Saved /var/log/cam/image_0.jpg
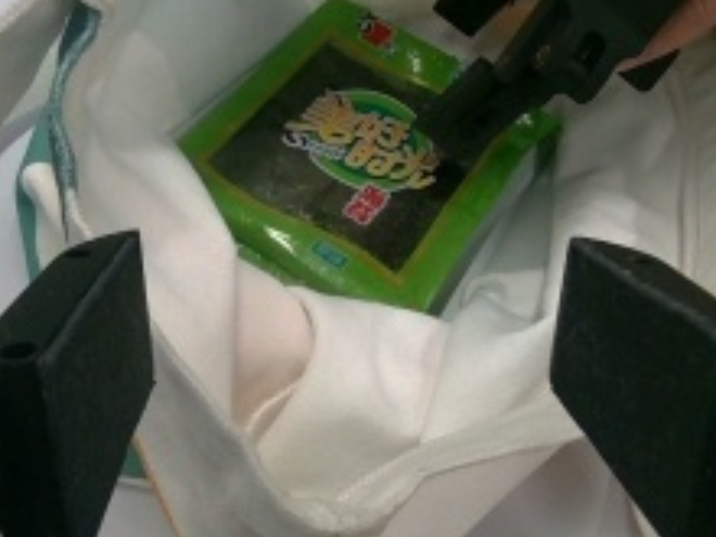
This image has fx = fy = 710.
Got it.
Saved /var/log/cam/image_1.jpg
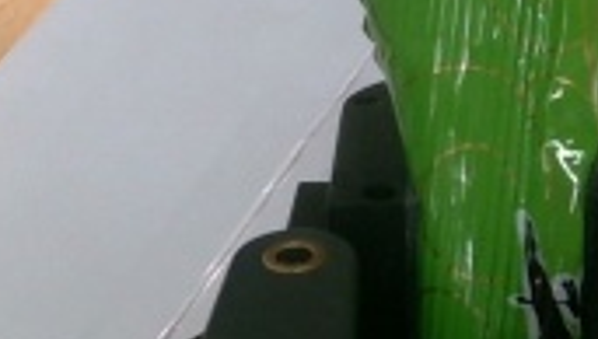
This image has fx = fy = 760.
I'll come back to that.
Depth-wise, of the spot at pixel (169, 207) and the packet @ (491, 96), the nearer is the packet @ (491, 96).
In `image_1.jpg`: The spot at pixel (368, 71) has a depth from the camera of 0.322 m.
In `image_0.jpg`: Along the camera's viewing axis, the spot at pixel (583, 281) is 0.109 m out.
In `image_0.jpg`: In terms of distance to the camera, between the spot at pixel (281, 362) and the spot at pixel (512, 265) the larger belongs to the spot at pixel (512, 265).
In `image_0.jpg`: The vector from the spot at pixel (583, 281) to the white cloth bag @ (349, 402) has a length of 0.093 m.
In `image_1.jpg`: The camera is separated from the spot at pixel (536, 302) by 0.084 m.
